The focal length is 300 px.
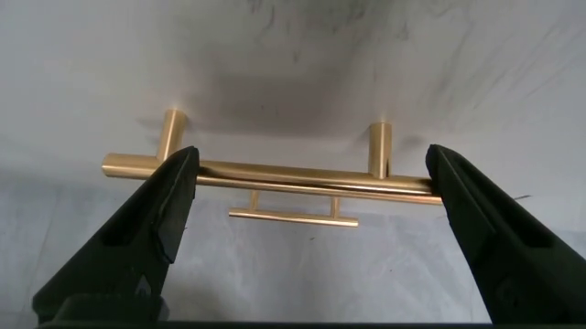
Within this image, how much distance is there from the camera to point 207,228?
52.7 cm

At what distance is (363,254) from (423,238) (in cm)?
10.8

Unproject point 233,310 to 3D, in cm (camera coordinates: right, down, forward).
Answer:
(-9.4, 24.2, 49.3)

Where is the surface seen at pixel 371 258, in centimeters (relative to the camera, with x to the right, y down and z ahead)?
(13.5, 16.0, 50.7)

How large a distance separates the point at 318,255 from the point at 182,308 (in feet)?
0.79

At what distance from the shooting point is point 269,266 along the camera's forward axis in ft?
1.67

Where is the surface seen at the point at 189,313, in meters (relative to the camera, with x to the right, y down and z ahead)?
(-0.167, 0.247, 0.493)

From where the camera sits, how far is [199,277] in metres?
0.51

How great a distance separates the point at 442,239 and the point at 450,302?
99 millimetres

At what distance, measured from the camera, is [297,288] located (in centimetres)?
49.9

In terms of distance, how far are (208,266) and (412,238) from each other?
35.2cm

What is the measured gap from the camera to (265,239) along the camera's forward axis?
52.1 centimetres

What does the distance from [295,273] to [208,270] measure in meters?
0.15

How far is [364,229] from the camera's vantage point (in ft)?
1.70

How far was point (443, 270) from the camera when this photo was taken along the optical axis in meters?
0.50

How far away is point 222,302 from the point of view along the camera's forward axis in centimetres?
49.6

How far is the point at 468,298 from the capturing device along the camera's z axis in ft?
1.60
